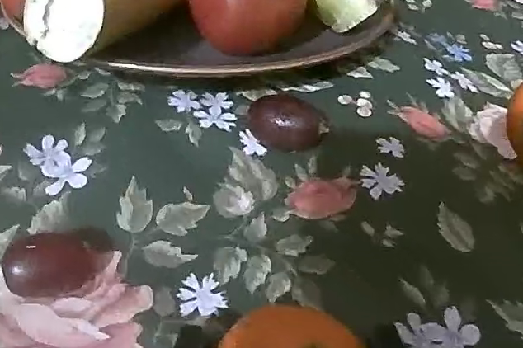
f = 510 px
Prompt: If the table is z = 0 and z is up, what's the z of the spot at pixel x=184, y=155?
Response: 0.0 inches

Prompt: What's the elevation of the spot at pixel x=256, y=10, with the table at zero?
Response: 1.4 inches

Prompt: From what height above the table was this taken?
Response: 4.8 inches

